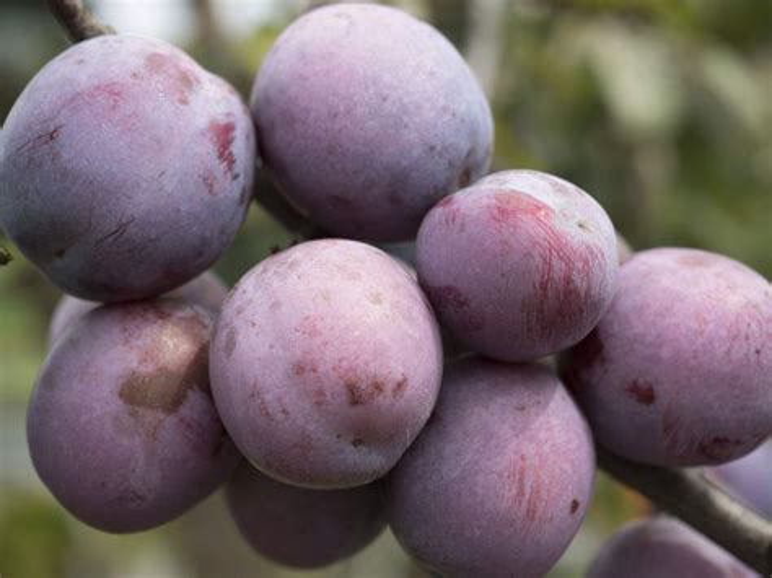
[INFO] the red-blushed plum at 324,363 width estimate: 4 cm.
